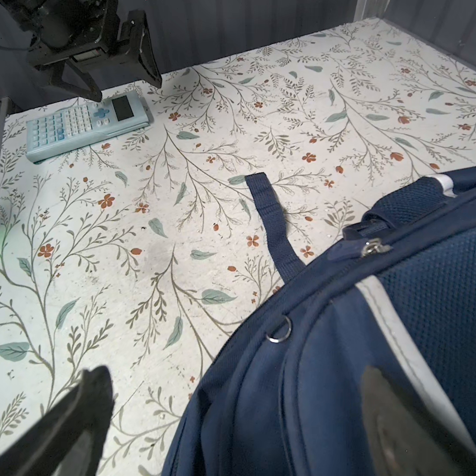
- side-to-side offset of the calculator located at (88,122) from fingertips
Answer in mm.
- 204 mm to the left.
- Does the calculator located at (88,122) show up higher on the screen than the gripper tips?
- Yes.
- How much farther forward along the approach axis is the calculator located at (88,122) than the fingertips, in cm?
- Roughly 35.6 cm.
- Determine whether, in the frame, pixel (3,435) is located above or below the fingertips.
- Below.
